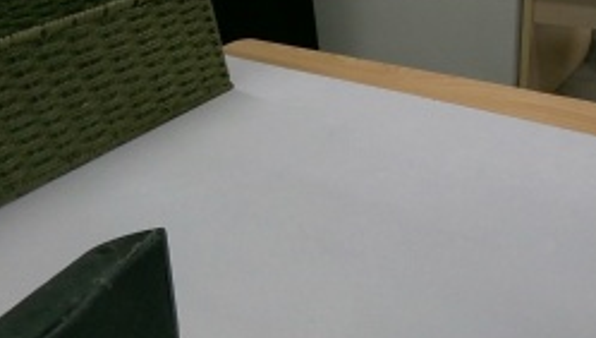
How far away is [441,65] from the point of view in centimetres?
165.6

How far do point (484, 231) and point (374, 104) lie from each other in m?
0.21

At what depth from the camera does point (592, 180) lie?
339 millimetres

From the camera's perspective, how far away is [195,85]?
567 millimetres

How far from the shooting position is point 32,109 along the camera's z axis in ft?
1.52

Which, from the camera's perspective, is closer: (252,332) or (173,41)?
(252,332)

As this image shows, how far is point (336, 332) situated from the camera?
277 millimetres

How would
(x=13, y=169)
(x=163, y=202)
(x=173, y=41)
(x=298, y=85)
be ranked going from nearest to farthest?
(x=163, y=202)
(x=13, y=169)
(x=173, y=41)
(x=298, y=85)

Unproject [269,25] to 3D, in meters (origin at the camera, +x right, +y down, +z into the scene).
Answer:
(-0.076, -0.418, 1.592)

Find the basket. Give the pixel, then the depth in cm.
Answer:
(34, 80), 46.2 cm

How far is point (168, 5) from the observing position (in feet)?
1.73

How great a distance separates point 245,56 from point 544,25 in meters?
1.15

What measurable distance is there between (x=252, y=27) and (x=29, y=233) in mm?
1221

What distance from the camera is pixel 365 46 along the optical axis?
1817 mm

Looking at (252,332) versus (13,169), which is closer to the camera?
(252,332)

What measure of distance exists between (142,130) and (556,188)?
1.262 feet

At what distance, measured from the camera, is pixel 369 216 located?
35.7 centimetres

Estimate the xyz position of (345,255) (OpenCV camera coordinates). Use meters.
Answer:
(0.031, 0.055, 0.329)
